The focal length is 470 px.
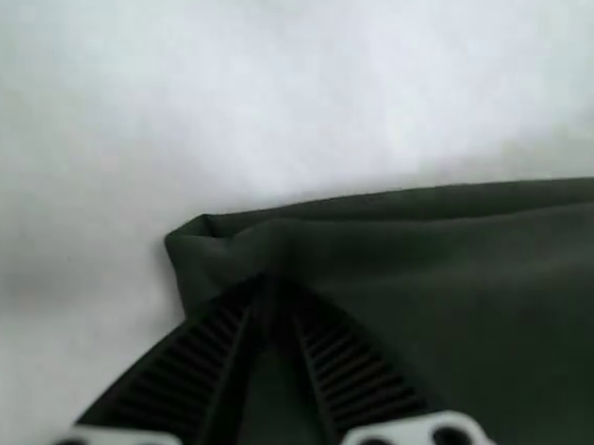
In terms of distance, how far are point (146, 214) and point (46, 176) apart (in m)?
0.024

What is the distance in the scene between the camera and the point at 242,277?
130 millimetres

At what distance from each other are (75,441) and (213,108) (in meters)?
0.075

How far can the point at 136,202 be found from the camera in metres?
0.119

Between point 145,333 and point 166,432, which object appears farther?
point 145,333

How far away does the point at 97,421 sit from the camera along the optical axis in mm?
83

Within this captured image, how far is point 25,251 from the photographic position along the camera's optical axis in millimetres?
116

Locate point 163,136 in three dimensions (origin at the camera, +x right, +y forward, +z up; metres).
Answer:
(-0.032, 0.115, 0.021)

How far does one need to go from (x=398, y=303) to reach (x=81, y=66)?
107mm

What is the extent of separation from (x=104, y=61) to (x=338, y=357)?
0.085m

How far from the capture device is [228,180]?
119 mm

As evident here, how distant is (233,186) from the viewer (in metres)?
0.120

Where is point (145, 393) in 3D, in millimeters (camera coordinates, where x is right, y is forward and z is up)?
(-28, 89, -32)

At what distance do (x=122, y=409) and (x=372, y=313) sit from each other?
8.0cm

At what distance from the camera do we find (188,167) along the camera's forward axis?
117 mm

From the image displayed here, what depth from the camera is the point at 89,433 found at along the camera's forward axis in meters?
0.075

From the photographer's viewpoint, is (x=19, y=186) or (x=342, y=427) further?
(x=19, y=186)

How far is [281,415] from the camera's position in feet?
0.439

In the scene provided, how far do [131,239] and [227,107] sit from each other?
4.2cm

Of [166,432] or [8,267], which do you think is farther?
[8,267]

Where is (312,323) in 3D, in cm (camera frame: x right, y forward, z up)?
(0.4, 10.9, -2.3)
